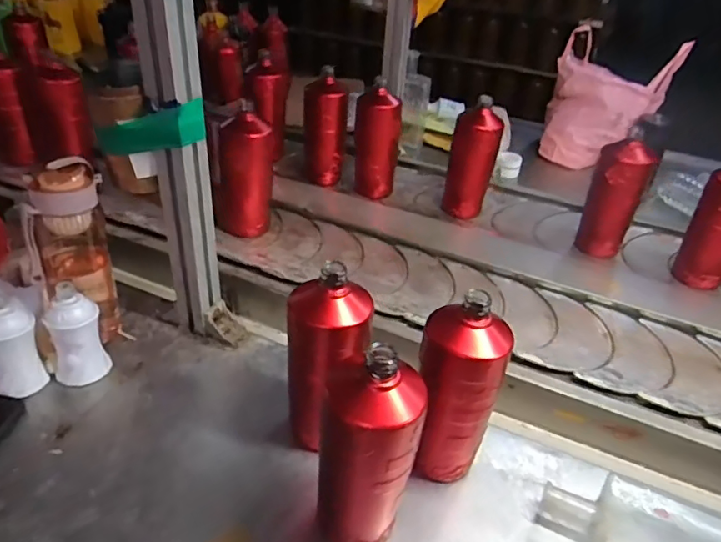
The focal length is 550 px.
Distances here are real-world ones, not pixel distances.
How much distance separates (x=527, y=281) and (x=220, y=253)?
0.48 metres

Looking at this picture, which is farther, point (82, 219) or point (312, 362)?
point (82, 219)

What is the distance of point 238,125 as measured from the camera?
828 millimetres

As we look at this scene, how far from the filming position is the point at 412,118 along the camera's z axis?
124.9cm

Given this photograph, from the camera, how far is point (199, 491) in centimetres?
54.3

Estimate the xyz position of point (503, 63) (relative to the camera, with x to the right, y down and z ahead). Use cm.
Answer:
(51.5, -74.3, 195.2)

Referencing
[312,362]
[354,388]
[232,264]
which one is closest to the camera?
[354,388]

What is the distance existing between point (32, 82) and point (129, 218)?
0.34 metres

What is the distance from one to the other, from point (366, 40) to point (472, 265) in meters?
1.45

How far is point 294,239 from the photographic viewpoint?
0.90 metres

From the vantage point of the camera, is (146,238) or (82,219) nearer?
(82,219)

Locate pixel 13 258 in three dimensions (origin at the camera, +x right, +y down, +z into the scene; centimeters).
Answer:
(-45.5, -1.6, 72.8)

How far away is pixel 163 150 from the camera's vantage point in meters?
0.60

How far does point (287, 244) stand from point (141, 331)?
263 millimetres

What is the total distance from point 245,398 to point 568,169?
3.054 ft

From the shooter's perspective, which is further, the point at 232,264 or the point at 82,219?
the point at 232,264

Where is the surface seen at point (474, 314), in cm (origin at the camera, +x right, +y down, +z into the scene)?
(10.4, 4.0, 49.6)

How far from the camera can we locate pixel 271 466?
57.3 cm

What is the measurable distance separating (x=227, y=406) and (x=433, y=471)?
243 mm

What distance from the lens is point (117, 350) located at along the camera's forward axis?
2.313 feet

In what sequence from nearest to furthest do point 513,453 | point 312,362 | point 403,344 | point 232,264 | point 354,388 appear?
point 354,388
point 312,362
point 513,453
point 403,344
point 232,264

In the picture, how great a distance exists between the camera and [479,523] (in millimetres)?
541

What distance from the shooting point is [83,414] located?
0.62 meters
